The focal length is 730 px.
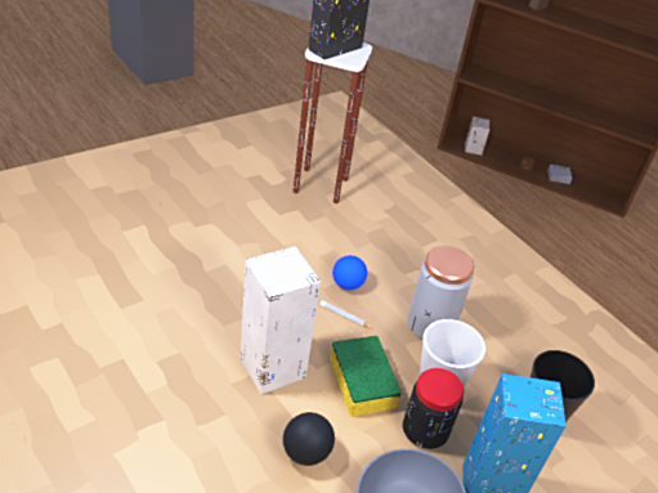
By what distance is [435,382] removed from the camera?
942mm

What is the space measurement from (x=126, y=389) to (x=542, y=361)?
573 millimetres

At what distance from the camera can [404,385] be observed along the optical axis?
41.80 inches

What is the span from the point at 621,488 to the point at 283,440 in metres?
0.465

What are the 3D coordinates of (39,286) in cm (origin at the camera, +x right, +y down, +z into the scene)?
(-42.5, 6.0, 113.0)

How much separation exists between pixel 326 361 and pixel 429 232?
0.369 meters

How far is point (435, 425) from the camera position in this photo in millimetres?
941

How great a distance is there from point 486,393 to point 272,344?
335mm

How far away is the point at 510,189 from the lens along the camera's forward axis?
9.159 feet

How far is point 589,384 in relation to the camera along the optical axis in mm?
990

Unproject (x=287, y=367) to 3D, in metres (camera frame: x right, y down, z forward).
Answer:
(-0.056, 0.166, 1.013)

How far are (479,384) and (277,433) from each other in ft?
1.020

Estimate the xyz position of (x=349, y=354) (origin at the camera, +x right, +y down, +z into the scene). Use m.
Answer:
(0.030, 0.154, 1.047)

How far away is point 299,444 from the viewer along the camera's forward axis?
90.8cm

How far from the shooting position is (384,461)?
3.036 feet

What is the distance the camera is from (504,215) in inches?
104.83

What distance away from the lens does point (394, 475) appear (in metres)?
0.933

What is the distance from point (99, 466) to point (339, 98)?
991mm
